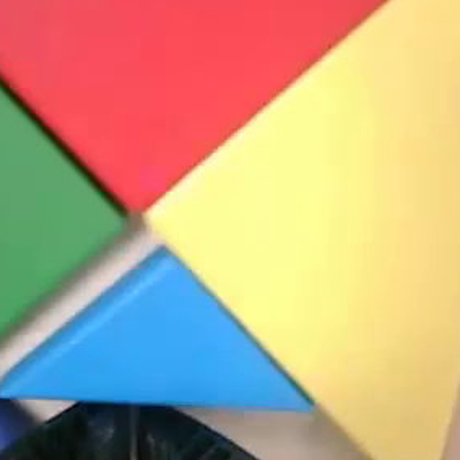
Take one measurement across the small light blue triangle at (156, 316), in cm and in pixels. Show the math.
True span ≈ 2.4 cm
Opposite edges: (153, 403), (159, 245)
Apparent span = √((159 - 153)² + (403 - 245)²) = 158 px
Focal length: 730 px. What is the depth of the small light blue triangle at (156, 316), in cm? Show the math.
Depth = focal length × true span / apparent span = 730 × 2.4 / 158 = 11.1 cm
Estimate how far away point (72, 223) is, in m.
0.10
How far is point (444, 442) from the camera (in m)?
0.12
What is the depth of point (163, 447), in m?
0.11
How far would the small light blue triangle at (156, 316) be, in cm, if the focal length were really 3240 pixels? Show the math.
Depth = focal length × true span / apparent span = 3240 × 2.4 / 158 = 49.2 cm
